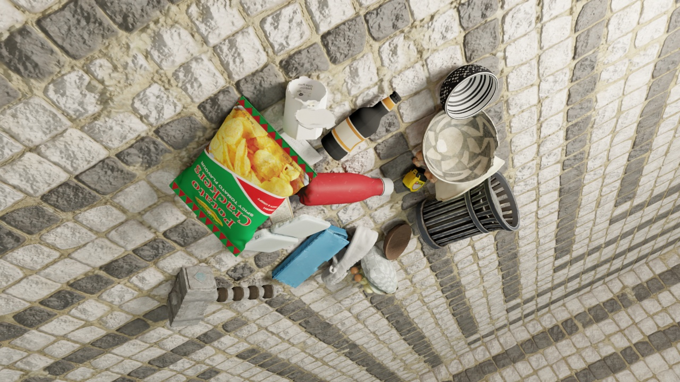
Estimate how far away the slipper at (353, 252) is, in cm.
136.8
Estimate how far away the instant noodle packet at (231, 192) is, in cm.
91.6
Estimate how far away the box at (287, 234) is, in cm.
114.6
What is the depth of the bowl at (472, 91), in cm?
101.1
